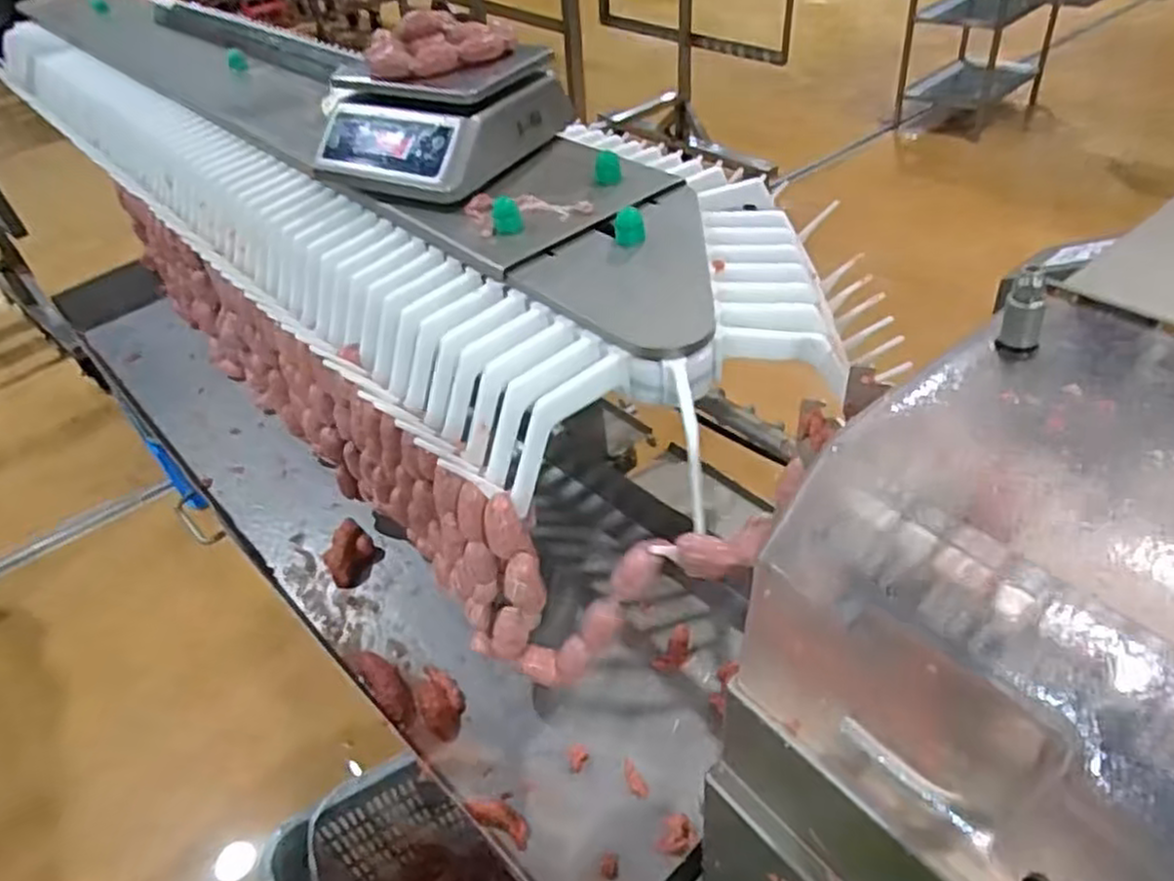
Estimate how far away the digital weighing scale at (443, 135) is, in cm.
97.6
